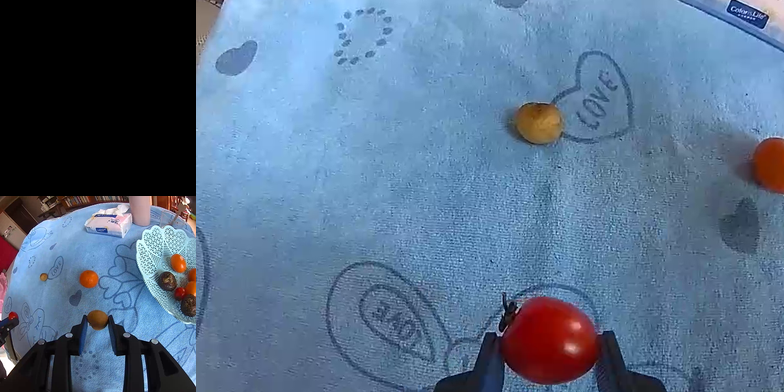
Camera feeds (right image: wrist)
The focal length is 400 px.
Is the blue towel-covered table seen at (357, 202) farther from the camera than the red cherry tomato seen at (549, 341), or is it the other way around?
blue towel-covered table
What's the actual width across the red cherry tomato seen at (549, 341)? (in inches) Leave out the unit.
1
